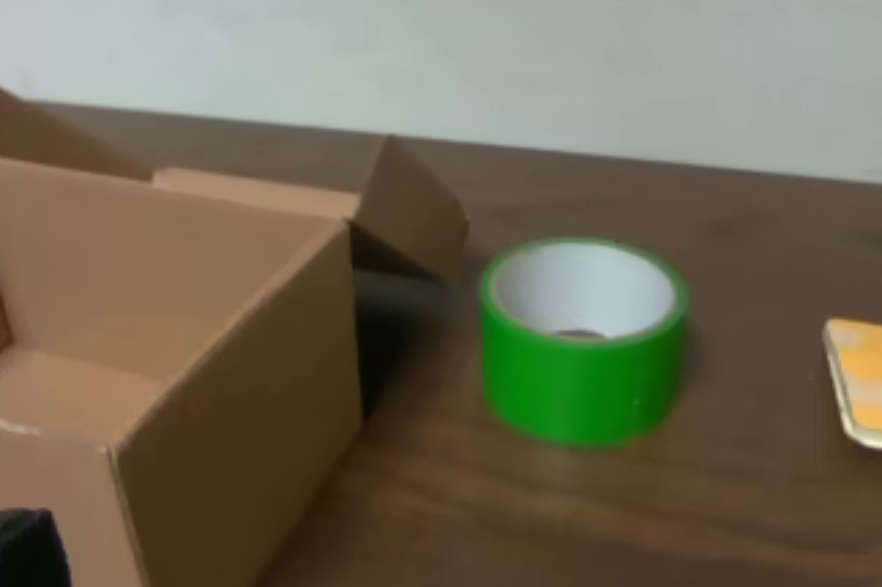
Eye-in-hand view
Would the green tape roll sit on the left once the photo is rotated through 180 degrees?
yes

Sliding the camera sideways to get the box at (50, 331) out of the shot quickest, which way should it move, right or left?
right

